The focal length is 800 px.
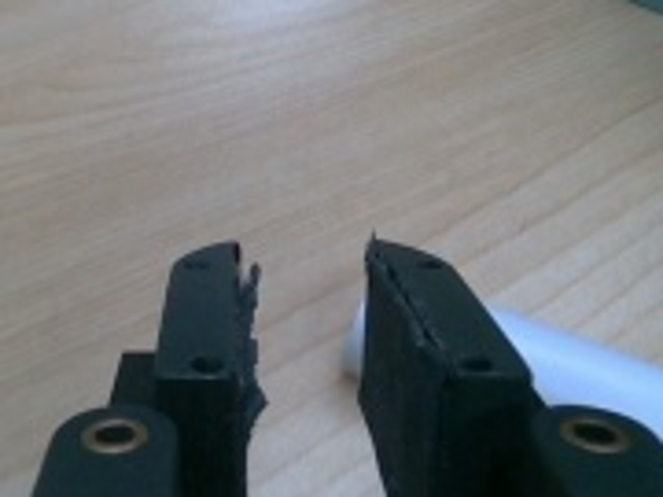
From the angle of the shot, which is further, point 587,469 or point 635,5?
point 635,5

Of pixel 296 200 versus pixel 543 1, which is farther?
pixel 543 1

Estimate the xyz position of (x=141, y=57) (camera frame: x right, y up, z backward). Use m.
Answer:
(-0.058, 0.059, -0.241)

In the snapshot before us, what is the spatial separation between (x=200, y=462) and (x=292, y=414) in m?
0.105

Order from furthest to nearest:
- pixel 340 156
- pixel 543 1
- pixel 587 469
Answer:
pixel 543 1, pixel 340 156, pixel 587 469

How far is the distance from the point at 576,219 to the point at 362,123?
0.064 m

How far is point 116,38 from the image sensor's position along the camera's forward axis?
245 millimetres

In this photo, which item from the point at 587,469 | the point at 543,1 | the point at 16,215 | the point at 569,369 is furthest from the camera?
the point at 543,1

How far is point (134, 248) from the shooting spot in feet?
0.660

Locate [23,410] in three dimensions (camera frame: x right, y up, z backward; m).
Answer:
(-0.070, -0.037, -0.173)

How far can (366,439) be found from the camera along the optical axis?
180 millimetres

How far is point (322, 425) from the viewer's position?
0.180 meters

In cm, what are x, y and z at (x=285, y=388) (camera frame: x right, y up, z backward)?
(-1.1, -3.2, -18.4)

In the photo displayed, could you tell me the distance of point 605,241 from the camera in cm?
22.0

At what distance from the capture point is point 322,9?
0.262 metres

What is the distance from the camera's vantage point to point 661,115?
0.250 m

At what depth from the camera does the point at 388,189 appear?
0.222 meters

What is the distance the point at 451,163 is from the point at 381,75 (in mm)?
38

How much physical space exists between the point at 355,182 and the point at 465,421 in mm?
147

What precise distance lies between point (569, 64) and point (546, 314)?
0.093m

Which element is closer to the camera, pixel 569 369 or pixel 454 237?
pixel 569 369

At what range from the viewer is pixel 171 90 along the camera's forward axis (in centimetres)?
23.4

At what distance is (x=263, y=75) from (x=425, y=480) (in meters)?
0.179
